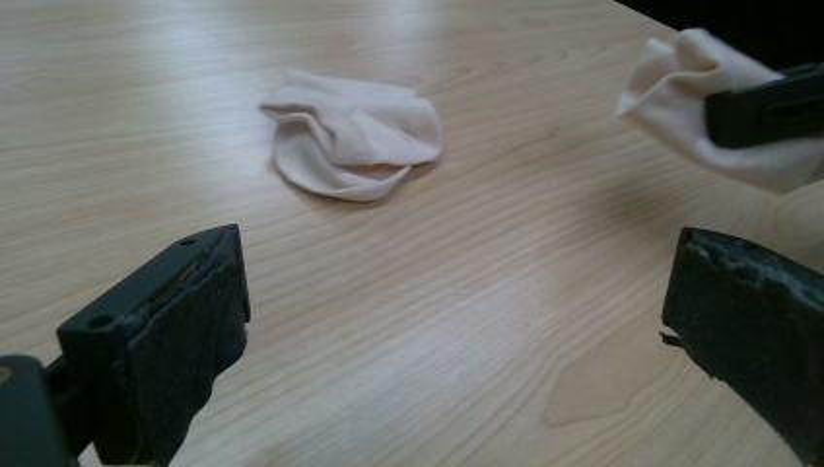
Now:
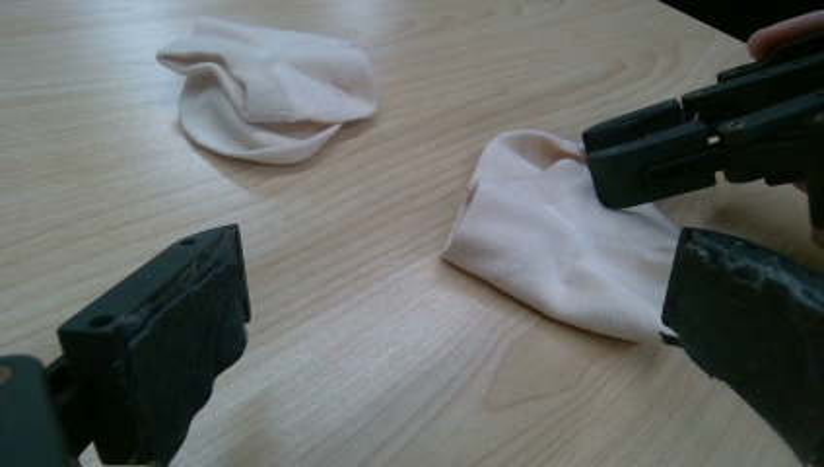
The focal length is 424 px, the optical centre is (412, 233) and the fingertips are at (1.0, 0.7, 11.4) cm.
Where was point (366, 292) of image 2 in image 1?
[438, 317]
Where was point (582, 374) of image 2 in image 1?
[629, 400]
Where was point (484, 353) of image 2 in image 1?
[541, 375]
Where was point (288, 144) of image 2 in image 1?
[368, 185]
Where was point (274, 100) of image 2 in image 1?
[357, 146]
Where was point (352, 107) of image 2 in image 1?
[420, 151]
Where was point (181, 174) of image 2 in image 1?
[277, 208]
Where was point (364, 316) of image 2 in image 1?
[437, 337]
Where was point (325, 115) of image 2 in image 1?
[398, 159]
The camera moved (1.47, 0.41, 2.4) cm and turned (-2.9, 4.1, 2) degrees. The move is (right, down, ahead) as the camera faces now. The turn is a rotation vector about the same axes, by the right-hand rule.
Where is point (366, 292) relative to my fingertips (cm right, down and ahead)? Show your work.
Match in image 1: (438, 317)
Lens distortion: small
Without the rotation = (438, 317) rotated by (2.9, -4.1, -2) degrees = (410, 294)
Shift in x = 410 - 366 = 44 px
Pixels from centre = 410 - 412 = -2 px
Depth = (focal length * move right - pixels from centre * move ahead) / shift = (424 * 1.47 - (-2) * 2.4) / 44 = (623.28 - (-4.8)) / 44 = 628.08 / 44 = 14.3 cm
Right of the camera = (x - centre x) * depth / focal length = (366 - 412) * 14.3 / 424 = -1.6 cm
Down from the camera = (y - centre y) * depth / focal length = (292 - 233) * 14.3 / 424 = 2.0 cm
From the fingertips = (right, down, depth) - fingertips = (-1.6, 2.0, 14.3) - (1.0, 0.7, 11.4) = (-2.6, 1.3, 2.9) cm
If I closed now, would that point be between the fingertips? no
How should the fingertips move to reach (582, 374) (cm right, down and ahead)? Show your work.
Match in image 1: (629, 400)
Lens distortion: small, but there's too little parallax to triangulate reliably
Depth by eye ≈ 14.0 cm
Right of the camera = (x - centre x) * depth / focal length = (582 - 412) * 14.0 / 424 = 5.6 cm
Down from the camera = (y - centre y) * depth / focal length = (374 - 233) * 14.0 / 424 = 4.7 cm
From the fingertips = (right, down, depth) - fingertips = (5.6, 4.7, 14.0) - (1.0, 0.7, 11.4) = (4.6, 4.0, 2.6) cm
If I closed now, would that point be between the fingertips? no
